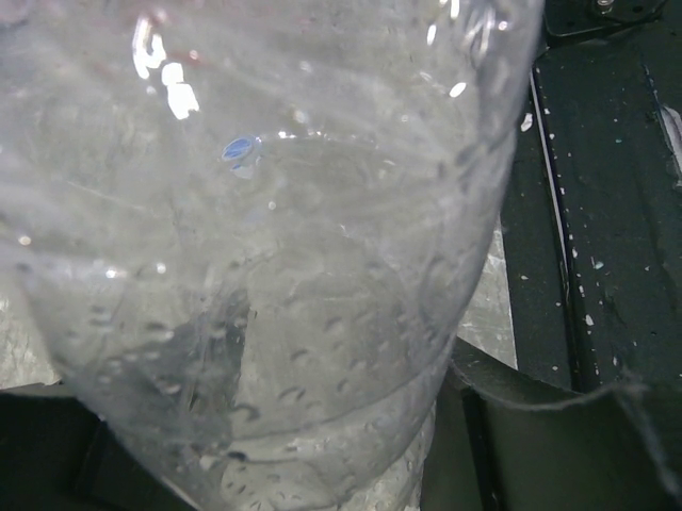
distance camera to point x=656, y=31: 269 mm
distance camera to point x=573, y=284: 228 mm
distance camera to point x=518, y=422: 55 mm
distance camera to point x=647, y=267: 217 mm
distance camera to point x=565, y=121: 266 mm
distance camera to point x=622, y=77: 265 mm
